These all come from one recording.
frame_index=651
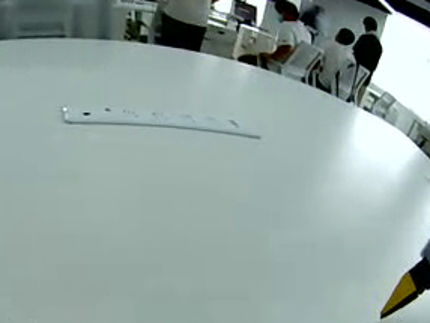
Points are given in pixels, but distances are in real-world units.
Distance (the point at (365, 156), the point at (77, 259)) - 69 centimetres.
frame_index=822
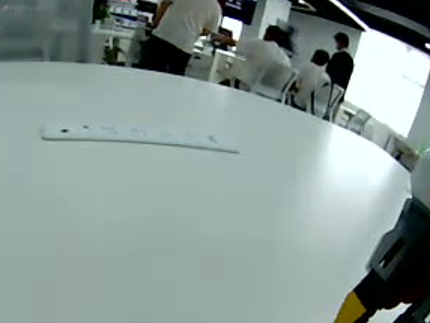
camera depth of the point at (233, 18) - 378 centimetres.
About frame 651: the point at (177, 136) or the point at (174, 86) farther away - The point at (174, 86).
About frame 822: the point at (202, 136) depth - 53 centimetres.
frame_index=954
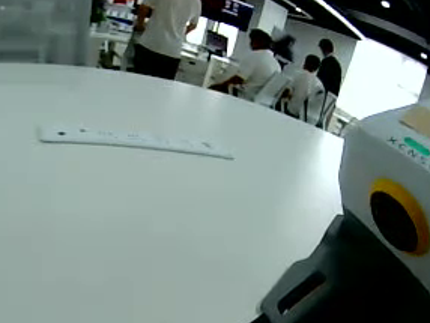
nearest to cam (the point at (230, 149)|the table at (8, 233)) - The table at (8, 233).
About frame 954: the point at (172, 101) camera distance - 75 centimetres.
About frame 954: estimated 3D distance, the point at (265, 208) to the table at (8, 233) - 30 centimetres.
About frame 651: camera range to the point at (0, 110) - 35 centimetres.
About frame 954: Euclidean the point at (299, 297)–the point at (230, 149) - 43 centimetres.
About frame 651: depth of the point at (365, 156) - 70 centimetres.
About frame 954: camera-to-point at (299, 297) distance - 15 centimetres.
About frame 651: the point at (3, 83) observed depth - 43 centimetres.
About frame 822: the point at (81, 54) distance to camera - 95 centimetres.
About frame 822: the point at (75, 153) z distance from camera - 34 centimetres.
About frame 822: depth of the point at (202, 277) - 23 centimetres.
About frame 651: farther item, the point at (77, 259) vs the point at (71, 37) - The point at (71, 37).
